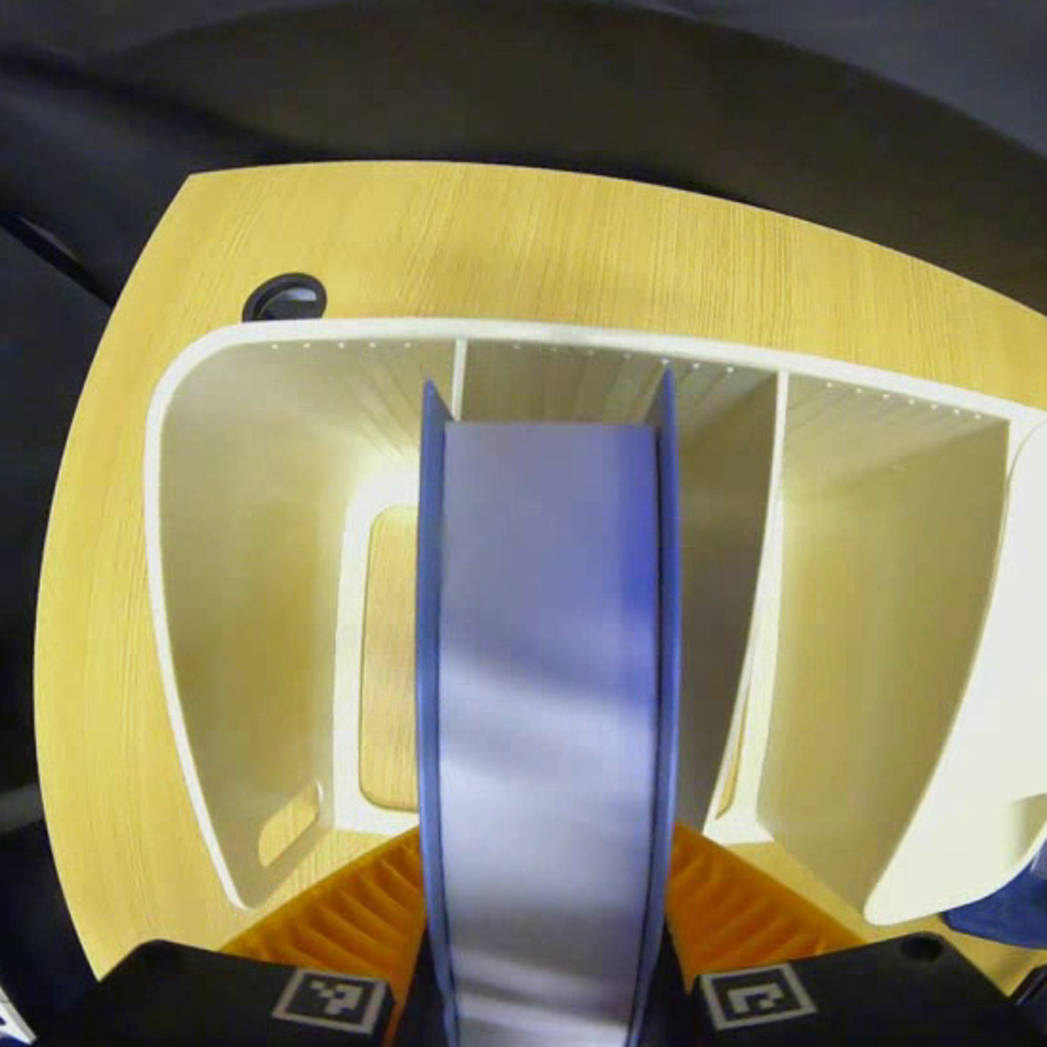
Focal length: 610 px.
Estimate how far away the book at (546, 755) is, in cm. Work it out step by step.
Real size ~ 4.5 cm
Edges: (418, 755), (676, 755)
Size in pixels = 676 - 418 = 258 px
Depth = focal length * real size / size in pixels = 610 * 4.5 / 258 = 10.6 cm
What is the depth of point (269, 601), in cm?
21.3
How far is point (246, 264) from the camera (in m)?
0.30
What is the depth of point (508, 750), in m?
0.10
